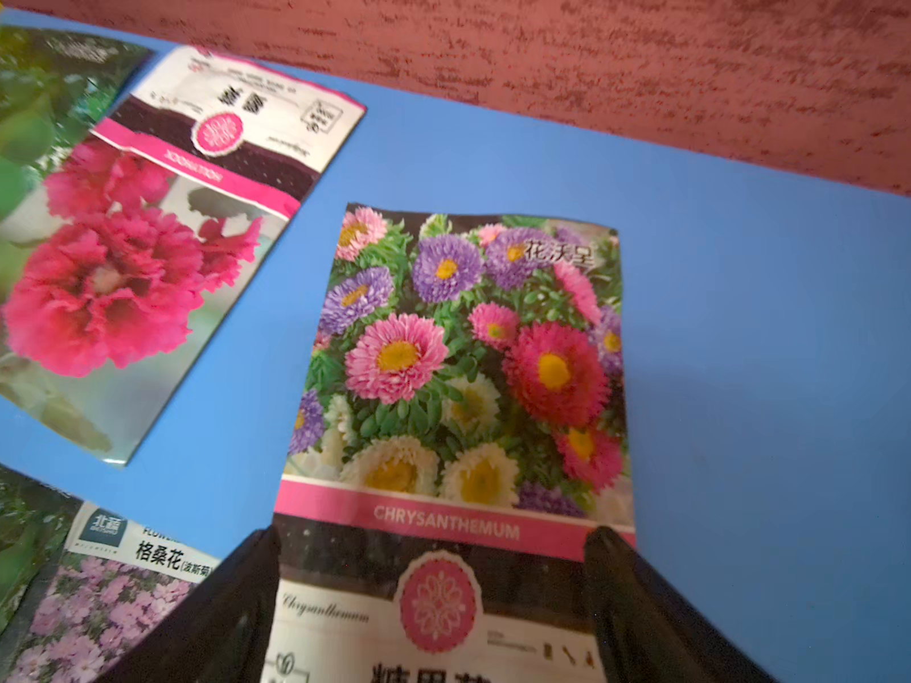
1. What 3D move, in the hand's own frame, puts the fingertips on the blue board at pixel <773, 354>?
12.2 cm to the right, then 2.2 cm up, then 5.6 cm forward.
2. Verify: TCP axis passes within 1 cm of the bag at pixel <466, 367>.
Nope.
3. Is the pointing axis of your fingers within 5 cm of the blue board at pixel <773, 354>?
Nope.
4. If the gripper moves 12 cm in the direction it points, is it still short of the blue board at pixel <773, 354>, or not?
Nope.
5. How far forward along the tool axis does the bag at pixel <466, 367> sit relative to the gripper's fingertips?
5.4 cm.
